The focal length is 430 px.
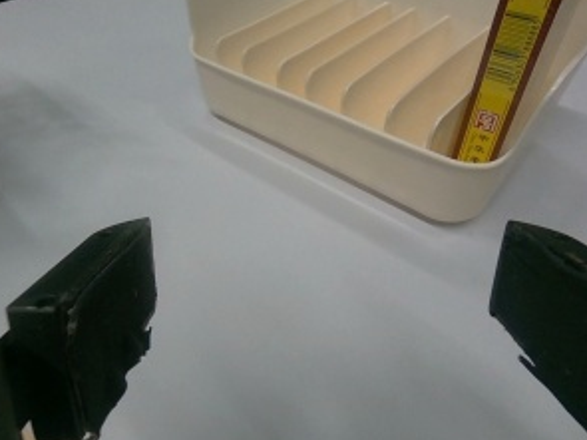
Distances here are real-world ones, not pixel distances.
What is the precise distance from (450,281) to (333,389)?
8.5cm

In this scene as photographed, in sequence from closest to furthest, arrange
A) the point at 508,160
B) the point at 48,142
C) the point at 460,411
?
the point at 460,411 → the point at 508,160 → the point at 48,142

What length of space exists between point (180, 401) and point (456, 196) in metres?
0.166

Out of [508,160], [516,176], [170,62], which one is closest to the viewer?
[508,160]

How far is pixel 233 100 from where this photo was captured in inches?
11.66

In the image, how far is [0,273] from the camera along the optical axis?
0.757ft

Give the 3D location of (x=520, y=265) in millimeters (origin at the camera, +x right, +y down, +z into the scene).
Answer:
(44, 9, 84)

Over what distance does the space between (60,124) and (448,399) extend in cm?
32.5

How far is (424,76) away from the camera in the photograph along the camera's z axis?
243 mm

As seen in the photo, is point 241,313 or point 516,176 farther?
point 516,176

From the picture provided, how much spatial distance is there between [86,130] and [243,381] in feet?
0.779

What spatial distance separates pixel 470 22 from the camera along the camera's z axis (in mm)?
295

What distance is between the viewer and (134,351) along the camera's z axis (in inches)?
3.10

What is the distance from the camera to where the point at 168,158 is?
0.980 feet

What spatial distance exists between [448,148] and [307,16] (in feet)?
0.537

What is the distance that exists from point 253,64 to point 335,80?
0.181 ft

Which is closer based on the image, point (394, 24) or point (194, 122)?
point (394, 24)

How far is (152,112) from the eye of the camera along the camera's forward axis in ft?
1.112

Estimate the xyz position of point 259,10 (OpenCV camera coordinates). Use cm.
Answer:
(-2.7, -16.3, 33.7)

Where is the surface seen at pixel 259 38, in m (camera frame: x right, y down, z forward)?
(-0.024, -0.126, 0.300)

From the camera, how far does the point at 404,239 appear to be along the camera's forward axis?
0.245m

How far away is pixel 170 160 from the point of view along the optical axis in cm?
29.7
